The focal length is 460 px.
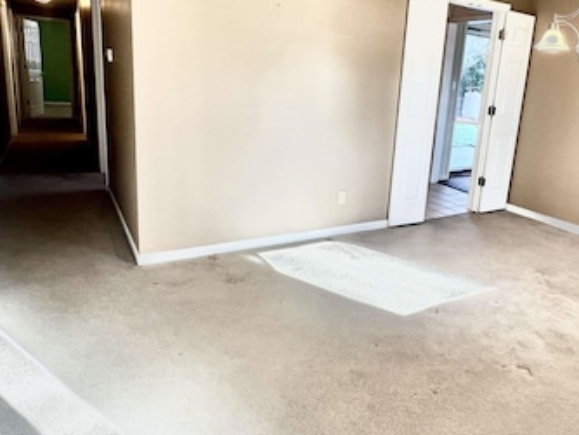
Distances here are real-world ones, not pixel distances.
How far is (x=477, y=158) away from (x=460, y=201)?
72 centimetres

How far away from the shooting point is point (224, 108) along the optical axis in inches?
129

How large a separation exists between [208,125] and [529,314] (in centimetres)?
246

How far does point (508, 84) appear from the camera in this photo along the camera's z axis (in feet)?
14.6

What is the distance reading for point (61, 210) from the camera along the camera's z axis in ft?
14.7

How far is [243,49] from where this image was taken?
3194mm

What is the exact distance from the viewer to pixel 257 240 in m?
3.73

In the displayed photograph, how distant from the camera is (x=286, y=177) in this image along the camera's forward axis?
3.69 meters

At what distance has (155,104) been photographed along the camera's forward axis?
3.07m

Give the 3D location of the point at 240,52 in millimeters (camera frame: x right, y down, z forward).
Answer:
(-333, -1183, 3192)

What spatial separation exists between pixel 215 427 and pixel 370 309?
1.20m

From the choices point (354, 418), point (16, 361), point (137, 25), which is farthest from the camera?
point (137, 25)

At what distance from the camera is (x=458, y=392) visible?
211 centimetres

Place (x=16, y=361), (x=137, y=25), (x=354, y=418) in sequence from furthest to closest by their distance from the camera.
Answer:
1. (x=137, y=25)
2. (x=16, y=361)
3. (x=354, y=418)

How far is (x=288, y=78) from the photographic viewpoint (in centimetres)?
342

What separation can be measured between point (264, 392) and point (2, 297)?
176 centimetres

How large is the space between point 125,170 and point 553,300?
3.28 metres

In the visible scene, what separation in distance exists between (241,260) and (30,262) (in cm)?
141

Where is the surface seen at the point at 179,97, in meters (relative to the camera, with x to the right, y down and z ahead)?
(-0.72, -0.83, 3.12)

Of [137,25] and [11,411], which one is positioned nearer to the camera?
[11,411]

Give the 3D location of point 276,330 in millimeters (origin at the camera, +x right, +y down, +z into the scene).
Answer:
(-49, 597, 2600)

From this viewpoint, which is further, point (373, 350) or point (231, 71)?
point (231, 71)

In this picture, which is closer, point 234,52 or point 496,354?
point 496,354
